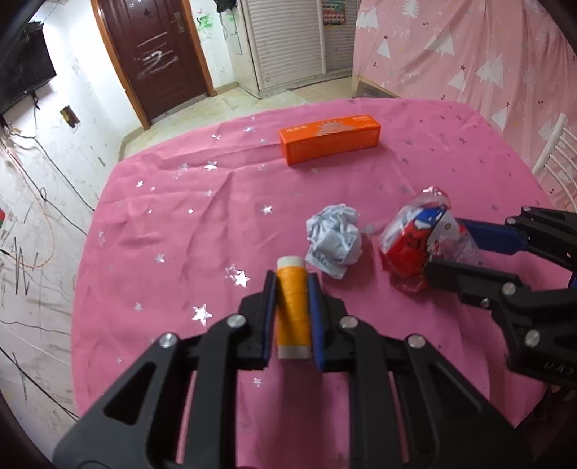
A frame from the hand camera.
Q: Which is nearer to us in this shot, the orange carton at pixel (330, 139) or the crumpled white paper ball at pixel (334, 240)?
A: The crumpled white paper ball.
Q: depth from camera for the spot at pixel (123, 257)
Round it.
A: 15 cm.
Q: Taking the spot at pixel (123, 244) as the closer one, how much farther is the spot at pixel (241, 62)? Round it.
A: 152 cm.
Q: Give me the depth of the pink tablecloth at pixel (162, 235). Round it.
A: 16 cm.
